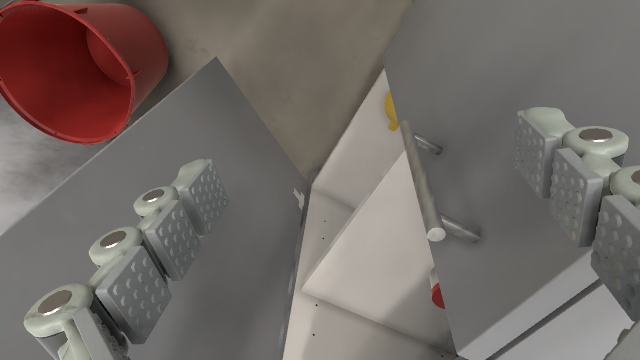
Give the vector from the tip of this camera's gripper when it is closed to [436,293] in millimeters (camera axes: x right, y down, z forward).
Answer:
(179, 196, 473)

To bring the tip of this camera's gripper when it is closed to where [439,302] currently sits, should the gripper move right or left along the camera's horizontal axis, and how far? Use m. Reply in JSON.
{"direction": "right", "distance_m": 0.188}

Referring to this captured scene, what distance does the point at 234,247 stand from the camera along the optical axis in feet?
2.036

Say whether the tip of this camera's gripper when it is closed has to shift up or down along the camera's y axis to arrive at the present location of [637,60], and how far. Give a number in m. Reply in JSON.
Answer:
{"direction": "up", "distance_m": 0.057}

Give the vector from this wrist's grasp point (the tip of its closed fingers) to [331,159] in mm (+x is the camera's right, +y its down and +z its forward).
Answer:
(15, -45, 814)

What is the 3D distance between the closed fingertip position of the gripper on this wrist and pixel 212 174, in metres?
0.059

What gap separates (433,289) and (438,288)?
0.040 ft

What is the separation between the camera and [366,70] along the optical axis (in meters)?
0.932

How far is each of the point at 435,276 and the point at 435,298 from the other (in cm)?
3.6

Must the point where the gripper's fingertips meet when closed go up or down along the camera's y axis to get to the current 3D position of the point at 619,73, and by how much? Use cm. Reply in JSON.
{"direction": "up", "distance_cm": 5.2}

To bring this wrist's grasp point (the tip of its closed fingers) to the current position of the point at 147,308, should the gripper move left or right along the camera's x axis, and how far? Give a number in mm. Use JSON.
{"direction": "left", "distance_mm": 65}

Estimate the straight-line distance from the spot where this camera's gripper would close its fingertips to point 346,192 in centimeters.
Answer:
86.9

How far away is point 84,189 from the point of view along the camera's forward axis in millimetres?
423

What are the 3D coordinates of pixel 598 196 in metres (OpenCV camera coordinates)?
(0.069, 0.004, 0.092)

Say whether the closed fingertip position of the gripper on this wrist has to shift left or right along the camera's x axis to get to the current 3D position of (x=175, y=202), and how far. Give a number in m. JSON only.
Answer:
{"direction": "left", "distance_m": 0.064}

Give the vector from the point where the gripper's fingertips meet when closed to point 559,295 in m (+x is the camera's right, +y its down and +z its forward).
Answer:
(0.111, 0.068, 0.046)

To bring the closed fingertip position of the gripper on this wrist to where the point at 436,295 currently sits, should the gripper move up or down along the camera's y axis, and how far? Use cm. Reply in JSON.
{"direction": "down", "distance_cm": 20.1}

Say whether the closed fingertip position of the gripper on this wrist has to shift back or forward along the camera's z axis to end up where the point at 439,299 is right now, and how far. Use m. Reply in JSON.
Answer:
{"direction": "forward", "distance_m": 0.480}

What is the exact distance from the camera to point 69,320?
3.49 inches
